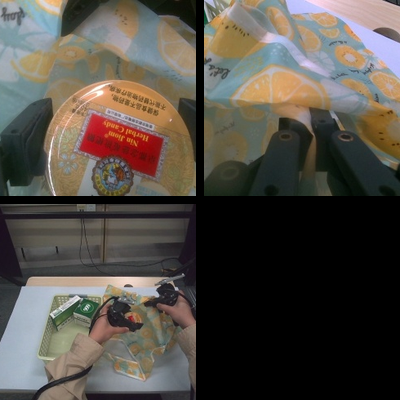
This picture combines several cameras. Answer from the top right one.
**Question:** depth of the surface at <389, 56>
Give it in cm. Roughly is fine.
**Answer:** Looks like 27 cm.

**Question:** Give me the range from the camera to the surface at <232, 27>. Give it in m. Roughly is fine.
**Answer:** Somewhere near 0.10 m.

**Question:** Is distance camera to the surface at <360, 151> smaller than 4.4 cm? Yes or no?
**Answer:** no

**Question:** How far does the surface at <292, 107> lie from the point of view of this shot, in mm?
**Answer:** Estimated at 90 mm.

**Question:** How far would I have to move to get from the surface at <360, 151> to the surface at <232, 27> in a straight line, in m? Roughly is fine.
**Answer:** It's about 0.09 m.

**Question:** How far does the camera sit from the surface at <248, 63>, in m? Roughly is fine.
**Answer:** The depth is 0.10 m.

